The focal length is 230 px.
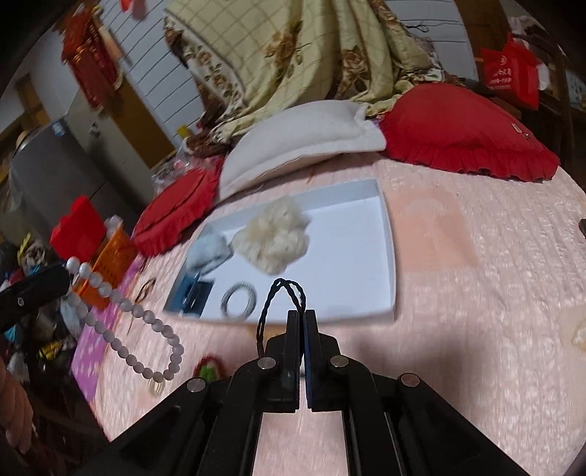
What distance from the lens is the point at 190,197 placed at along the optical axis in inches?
19.52

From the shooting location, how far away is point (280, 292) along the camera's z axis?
284 millimetres

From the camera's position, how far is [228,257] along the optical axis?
37.9cm

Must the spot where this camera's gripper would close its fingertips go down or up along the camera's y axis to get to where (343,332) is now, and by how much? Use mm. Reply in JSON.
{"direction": "down", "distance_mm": 37}

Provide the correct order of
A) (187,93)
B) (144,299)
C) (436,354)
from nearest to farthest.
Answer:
(436,354)
(144,299)
(187,93)

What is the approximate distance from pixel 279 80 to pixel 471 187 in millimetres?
859

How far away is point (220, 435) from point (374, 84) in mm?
1028

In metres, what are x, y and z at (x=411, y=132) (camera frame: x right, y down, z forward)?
(0.220, -0.240, 0.335)

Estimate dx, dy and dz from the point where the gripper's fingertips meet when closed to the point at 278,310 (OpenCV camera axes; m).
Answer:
(-0.021, 0.024, 0.137)

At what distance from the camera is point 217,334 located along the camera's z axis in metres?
0.284

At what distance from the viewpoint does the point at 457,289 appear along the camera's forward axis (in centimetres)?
18.7

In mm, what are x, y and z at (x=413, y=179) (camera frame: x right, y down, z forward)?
(188, -128, 306)

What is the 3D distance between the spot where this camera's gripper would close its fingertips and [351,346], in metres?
0.105

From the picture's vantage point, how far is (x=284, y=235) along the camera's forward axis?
0.304m

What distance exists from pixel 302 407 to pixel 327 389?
0.148 m

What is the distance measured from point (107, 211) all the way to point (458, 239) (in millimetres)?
1742

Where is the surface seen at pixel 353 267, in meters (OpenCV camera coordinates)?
(0.070, 0.009, 0.262)

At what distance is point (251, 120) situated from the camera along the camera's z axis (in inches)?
30.49

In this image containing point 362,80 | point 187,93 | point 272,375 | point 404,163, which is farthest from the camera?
point 187,93

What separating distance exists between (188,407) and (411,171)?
40.2 centimetres

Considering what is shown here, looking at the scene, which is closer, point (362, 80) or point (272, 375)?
point (272, 375)

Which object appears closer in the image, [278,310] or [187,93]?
[278,310]

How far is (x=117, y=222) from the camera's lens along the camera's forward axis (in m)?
0.596

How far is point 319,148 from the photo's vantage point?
0.379 metres

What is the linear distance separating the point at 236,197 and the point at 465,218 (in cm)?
48.4

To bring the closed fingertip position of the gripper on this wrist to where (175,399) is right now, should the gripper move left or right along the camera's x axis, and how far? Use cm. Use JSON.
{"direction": "left", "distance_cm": 4.1}
